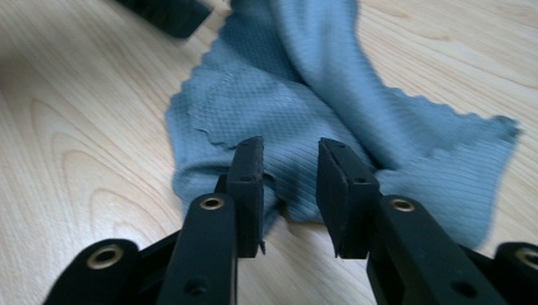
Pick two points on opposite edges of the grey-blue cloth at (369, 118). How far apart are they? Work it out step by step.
Real size ≈ 18.1 cm
Opposite edges: (173, 97), (516, 134)
Size in the image = √((516 - 173)² + (134 - 97)²) = 345 px
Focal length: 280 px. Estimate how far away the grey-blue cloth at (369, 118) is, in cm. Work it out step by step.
Depth = focal length · real size / size in the image = 280 · 18.1 / 345 = 14.7 cm
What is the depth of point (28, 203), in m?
0.126
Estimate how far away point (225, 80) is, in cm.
15.3
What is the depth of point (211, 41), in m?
0.183
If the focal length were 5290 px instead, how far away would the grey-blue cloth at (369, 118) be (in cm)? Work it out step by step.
Depth = focal length · real size / size in the image = 5290 · 18.1 / 345 = 277.5 cm
